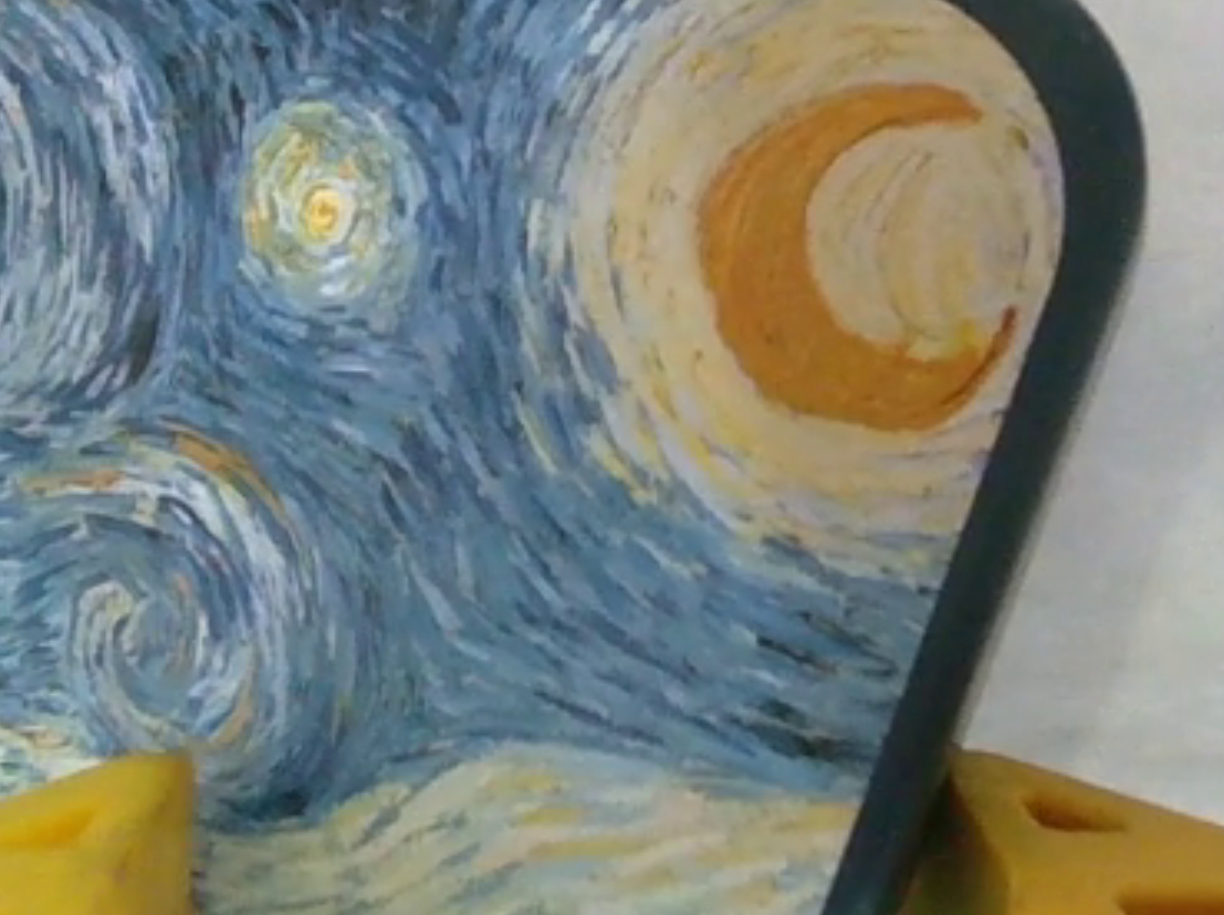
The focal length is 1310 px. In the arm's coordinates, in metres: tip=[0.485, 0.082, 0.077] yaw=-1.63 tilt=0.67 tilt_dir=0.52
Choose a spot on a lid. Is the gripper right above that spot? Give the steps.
Lid: at (320, 306)
Where the gripper would land: (555, 833)
Offset right in the picture ≈ -0.014 m
Offset up in the picture ≈ 0.037 m
Picture right, in the arm's axes = (cos(yaw), sin(yaw)) = (cos(-1.63), sin(-1.63)) = (-0.059, -0.998)
Picture up, in the arm's axes = (-sin(yaw), cos(yaw)) = (0.998, -0.059)
Move = offset right × picture right + offset up × picture up = -0.014 × (-0.059, -0.998) + 0.037 × (0.998, -0.059) = (0.038, 0.012) m
Target = tip + move = (0.485, 0.082) + (0.038, 0.012) = (0.523, 0.094) m
Length of the move = √(0.038² + 0.012²) = 0.040 m
Lined up (within 0.02 m)? 0.040 ≥ 0.02, so no
